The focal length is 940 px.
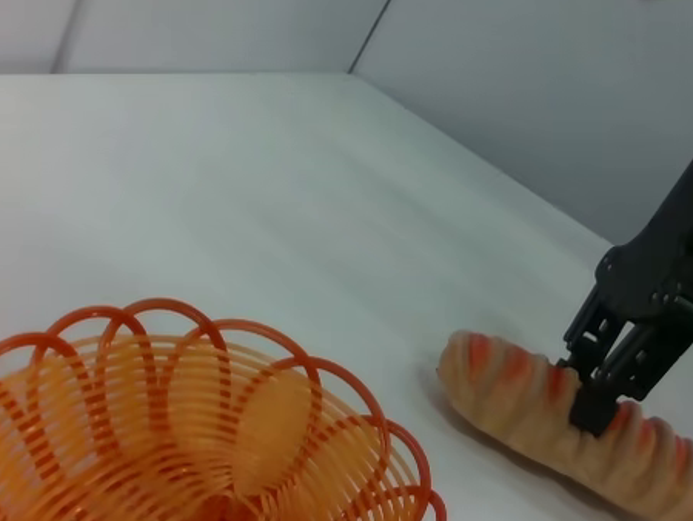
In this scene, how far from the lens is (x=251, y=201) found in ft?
1.74

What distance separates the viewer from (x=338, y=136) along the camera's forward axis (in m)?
0.70

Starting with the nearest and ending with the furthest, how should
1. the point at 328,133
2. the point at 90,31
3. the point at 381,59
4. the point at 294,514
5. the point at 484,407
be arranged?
the point at 294,514 → the point at 484,407 → the point at 90,31 → the point at 328,133 → the point at 381,59

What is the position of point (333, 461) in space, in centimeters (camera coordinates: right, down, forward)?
(-0.4, 6.8, 31.5)

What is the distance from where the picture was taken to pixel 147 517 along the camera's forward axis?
276mm

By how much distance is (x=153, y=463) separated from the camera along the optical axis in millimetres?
293

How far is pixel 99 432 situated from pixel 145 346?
32 mm

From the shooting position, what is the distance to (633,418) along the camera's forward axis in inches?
16.58

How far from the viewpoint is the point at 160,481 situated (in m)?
0.29

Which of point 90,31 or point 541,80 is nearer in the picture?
point 90,31

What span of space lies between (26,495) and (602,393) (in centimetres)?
25.3

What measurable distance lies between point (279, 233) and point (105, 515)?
0.861 ft

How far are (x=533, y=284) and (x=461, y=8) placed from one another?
0.31 m

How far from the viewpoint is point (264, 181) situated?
0.56 metres

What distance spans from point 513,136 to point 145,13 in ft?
1.24

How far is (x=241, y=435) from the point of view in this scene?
0.31m

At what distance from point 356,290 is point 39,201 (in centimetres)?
17.0

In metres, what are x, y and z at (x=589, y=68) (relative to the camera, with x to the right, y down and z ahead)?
(0.202, -0.160, 0.805)

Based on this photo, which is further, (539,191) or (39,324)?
(539,191)

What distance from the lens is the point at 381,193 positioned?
0.64 m

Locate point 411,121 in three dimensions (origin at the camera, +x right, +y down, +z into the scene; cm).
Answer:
(5.8, -12.4, 84.6)

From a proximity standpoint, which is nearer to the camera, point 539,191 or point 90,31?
point 90,31

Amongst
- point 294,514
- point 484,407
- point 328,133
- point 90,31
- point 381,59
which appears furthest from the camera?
point 381,59
